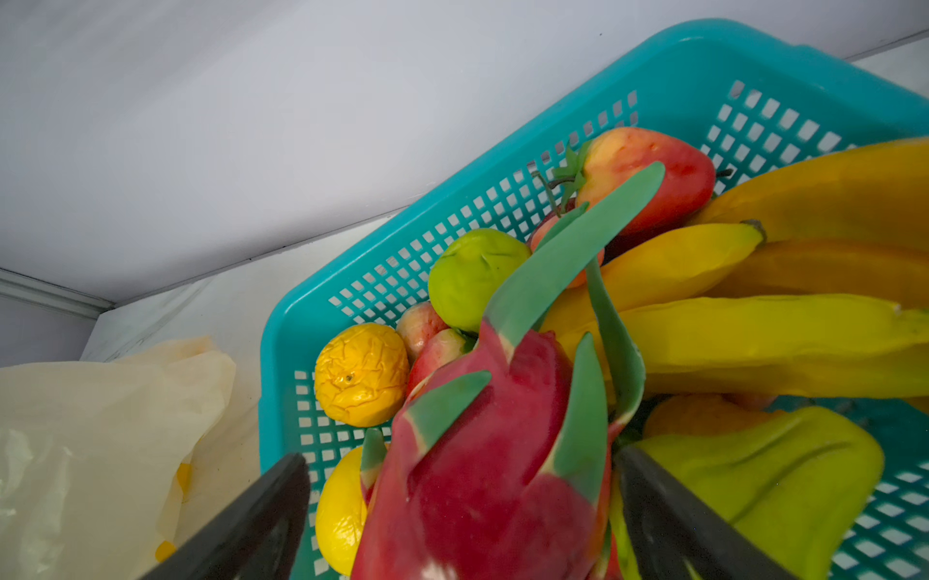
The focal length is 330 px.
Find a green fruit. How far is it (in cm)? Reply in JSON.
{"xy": [485, 254], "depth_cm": 20.5}
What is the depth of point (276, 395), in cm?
21.0
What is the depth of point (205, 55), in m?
0.253
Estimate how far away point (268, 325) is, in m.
0.233
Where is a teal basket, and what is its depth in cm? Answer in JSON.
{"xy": [762, 101], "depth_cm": 17.6}
